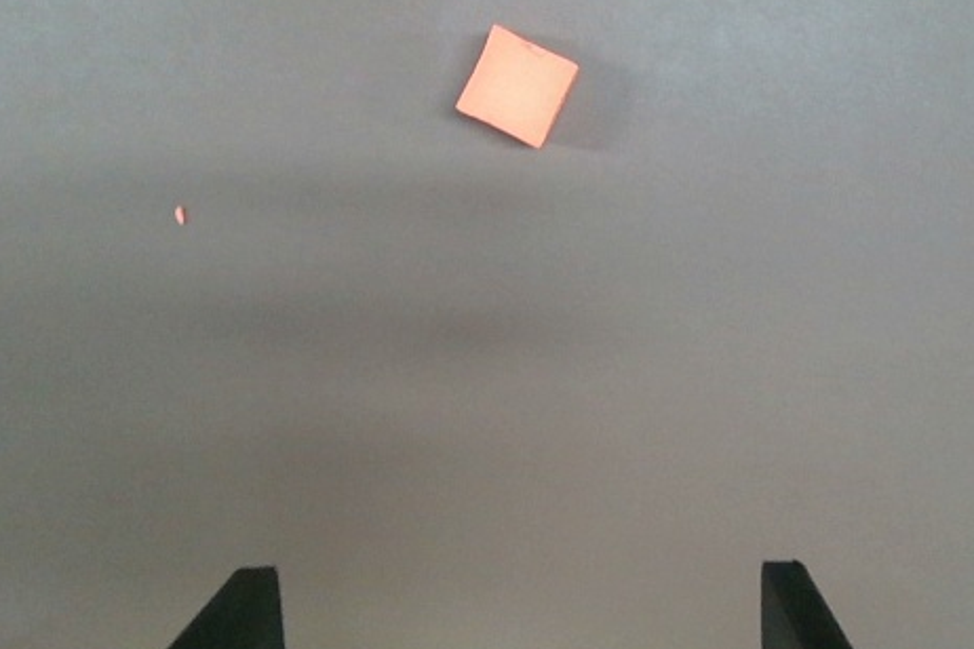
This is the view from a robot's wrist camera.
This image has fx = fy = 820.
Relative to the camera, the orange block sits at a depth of 21.3in.
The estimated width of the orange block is 2.4in.
